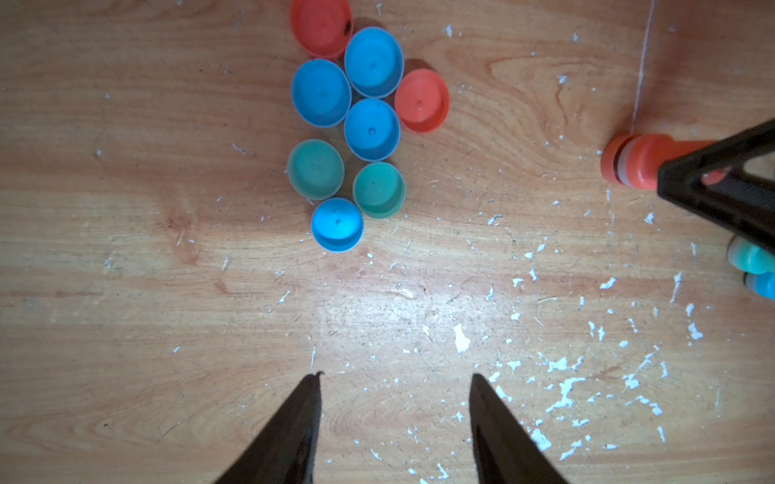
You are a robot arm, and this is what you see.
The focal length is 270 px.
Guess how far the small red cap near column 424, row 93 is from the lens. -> 13.1 centimetres
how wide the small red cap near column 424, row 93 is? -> 2.7 centimetres
